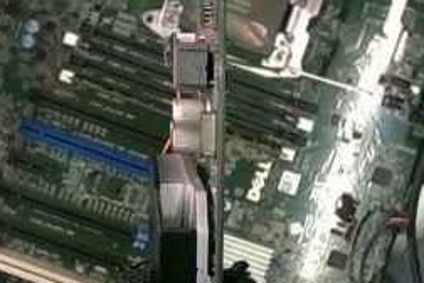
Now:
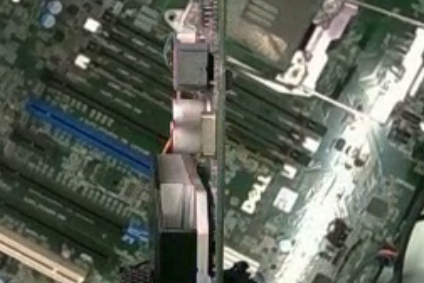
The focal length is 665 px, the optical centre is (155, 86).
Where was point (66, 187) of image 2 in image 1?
[70, 203]
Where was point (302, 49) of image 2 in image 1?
[282, 31]
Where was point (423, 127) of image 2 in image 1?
[414, 90]
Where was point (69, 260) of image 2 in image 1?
[84, 274]
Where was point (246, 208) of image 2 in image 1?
[251, 196]
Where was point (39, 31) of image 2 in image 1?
[20, 52]
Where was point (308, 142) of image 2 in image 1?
[302, 122]
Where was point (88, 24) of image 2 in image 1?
[67, 38]
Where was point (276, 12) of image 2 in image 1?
out of view
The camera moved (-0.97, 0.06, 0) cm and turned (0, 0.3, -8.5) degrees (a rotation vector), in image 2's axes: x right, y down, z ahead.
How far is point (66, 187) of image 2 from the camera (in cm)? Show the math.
In image 1: (70, 203)
Lens distortion: small
With the camera's turn undone = (70, 203) rotated by (0, -0.3, 8.5) degrees = (50, 189)
Shift in x = 50 - 66 = -16 px
Pixels from centre = 50 - 155 = -105 px
Depth = (focal length * move right - pixels from centre * move ahead) / shift = (665 * (-0.97) - (-105) * 0) / (-16) = (-645.05 - 0) / (-16) = -645.05 / (-16) = 40.3 cm
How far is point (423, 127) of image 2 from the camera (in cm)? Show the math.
In image 1: (414, 90)
Lens distortion: small
With the camera's turn undone = (414, 90) rotated by (0, -0.3, 8.5) degrees = (407, 128)
Shift in x = 407 - 423 = -16 px
Pixels from centre = 407 - 155 = 252 px
Depth = (focal length * move right - pixels from centre * move ahead) / shift = (665 * (-0.97) - 252 * 0) / (-16) = (-645.05 - 0) / (-16) = -645.05 / (-16) = 40.3 cm
